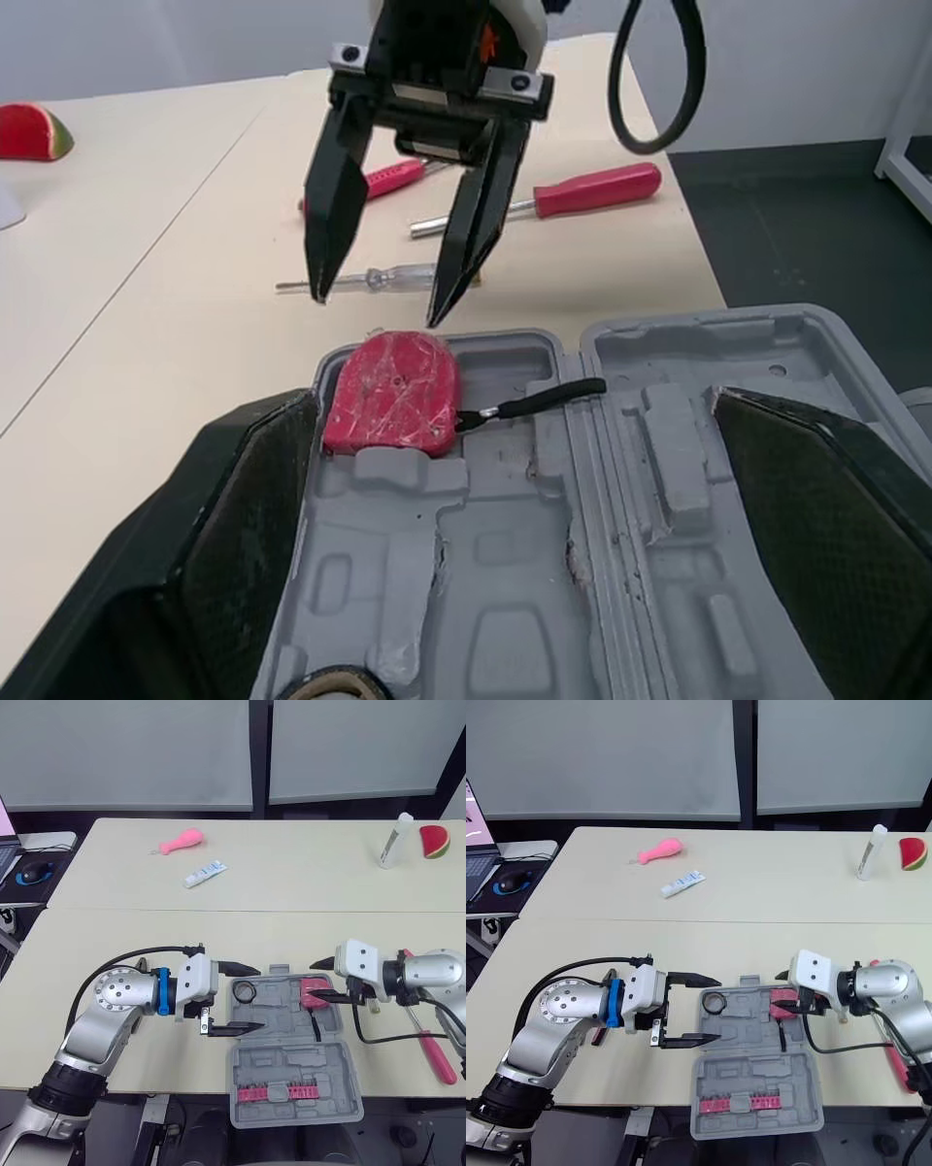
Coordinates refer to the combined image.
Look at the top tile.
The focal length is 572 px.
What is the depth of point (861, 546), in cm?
6.4
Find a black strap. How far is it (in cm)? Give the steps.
Location: (530, 401)
Edges: (457, 423), (605, 383)
Apparent size = √((605 − 457)² + (423 − 383)²) = 153 px
Actual size ≈ 6.7 cm
Distance from the camera = focal length × actual size / apparent size = 572 × 6.7 / 153 = 25.0 cm
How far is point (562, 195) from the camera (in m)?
0.383
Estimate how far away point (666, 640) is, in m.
0.183
